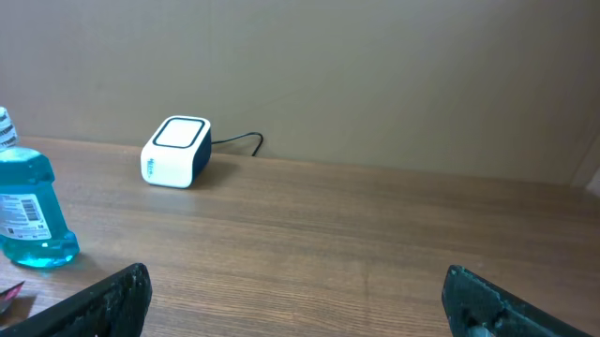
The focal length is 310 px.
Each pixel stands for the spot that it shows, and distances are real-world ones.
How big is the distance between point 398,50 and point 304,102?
0.199m

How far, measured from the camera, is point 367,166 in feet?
2.144

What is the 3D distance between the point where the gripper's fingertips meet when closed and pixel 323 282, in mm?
272

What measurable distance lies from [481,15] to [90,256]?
2.270 feet

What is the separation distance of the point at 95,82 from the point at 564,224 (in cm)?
90.7

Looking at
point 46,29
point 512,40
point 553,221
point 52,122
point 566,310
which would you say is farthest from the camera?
point 52,122

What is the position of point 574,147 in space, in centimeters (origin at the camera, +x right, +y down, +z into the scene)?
(55.5, -4.0, 60.4)

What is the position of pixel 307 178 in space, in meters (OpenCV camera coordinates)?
(0.021, 0.021, 0.581)

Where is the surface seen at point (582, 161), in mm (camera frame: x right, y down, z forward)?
(582, -12, 615)

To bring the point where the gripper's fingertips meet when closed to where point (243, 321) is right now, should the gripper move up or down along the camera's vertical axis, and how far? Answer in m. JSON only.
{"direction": "down", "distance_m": 0.115}

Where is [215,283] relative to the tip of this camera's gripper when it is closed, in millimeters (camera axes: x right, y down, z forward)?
(-90, 93, 240)

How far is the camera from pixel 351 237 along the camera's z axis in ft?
1.395

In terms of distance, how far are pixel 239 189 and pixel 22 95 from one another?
536 millimetres

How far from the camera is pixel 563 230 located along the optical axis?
0.479m

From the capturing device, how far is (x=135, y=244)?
1.246 ft

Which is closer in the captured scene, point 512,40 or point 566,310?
point 566,310

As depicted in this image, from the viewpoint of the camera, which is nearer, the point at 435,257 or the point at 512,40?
the point at 435,257

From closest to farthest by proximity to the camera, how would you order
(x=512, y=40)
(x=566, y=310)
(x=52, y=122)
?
(x=566, y=310), (x=512, y=40), (x=52, y=122)

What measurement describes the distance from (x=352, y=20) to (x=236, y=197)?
0.371 metres

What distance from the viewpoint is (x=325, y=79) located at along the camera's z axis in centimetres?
58.4

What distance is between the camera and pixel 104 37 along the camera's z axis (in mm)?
581

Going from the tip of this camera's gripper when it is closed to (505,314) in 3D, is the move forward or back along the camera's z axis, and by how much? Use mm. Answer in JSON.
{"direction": "back", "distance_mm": 27}

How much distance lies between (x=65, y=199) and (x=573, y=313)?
0.677 metres

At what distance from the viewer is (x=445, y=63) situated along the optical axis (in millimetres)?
557

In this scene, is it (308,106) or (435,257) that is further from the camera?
(308,106)

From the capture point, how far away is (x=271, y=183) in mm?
548

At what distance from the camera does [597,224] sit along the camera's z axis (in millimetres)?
504
